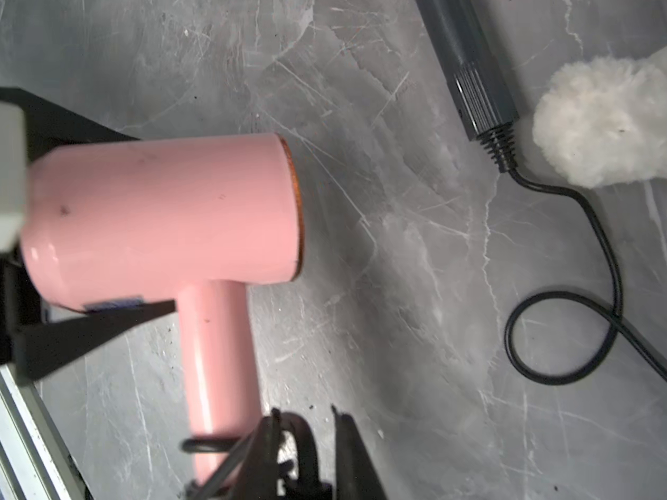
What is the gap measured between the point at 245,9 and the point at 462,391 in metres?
0.35

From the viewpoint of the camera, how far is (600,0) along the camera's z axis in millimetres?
281

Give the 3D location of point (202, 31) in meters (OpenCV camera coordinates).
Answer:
(-0.124, -0.192, 0.314)

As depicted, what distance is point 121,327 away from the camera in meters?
0.16

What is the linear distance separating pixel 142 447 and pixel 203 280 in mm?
221

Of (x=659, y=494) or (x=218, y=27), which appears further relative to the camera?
(x=218, y=27)

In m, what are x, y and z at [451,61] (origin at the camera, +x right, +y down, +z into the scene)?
(0.081, -0.125, 0.256)

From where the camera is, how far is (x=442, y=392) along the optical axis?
27.3cm

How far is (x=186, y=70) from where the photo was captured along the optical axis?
12.31 inches

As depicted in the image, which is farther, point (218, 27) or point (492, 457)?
point (218, 27)

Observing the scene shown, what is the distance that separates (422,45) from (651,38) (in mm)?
157

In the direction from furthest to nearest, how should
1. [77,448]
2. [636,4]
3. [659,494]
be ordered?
[77,448], [636,4], [659,494]

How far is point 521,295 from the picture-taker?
0.893 feet

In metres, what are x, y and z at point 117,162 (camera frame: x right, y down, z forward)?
(-0.092, -0.035, 0.141)

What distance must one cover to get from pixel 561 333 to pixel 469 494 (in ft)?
0.40

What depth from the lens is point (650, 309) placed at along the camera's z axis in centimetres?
26.4

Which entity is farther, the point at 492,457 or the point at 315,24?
the point at 315,24

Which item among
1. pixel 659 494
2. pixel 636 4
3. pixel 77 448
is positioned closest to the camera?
pixel 659 494

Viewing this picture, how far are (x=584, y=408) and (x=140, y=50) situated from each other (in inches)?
17.93

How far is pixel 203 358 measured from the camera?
0.16 m

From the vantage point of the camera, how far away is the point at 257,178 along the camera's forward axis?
0.512 feet

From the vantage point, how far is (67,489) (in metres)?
0.30

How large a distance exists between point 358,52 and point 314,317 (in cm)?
20.8
